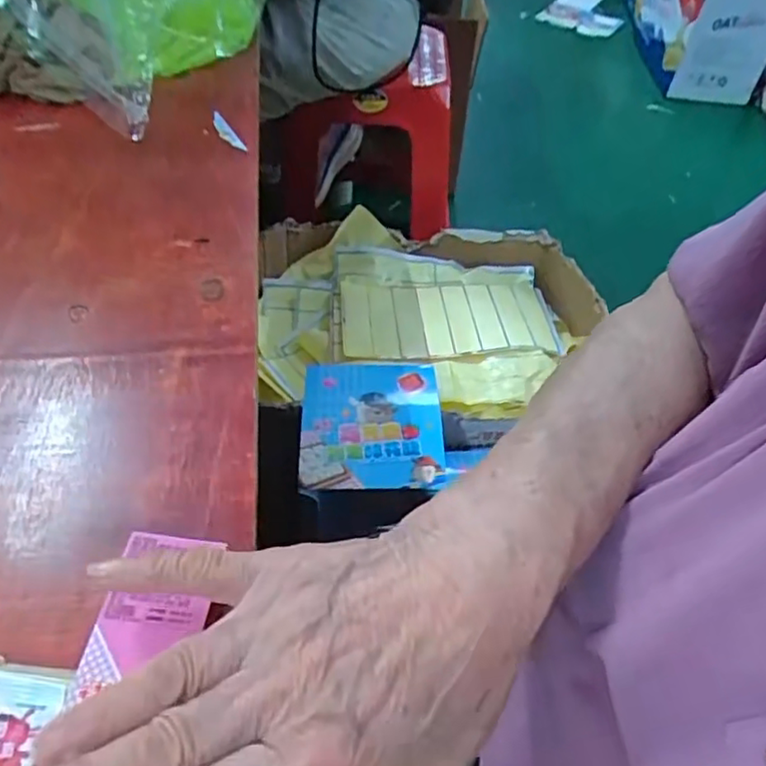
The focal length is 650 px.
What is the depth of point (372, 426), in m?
0.67
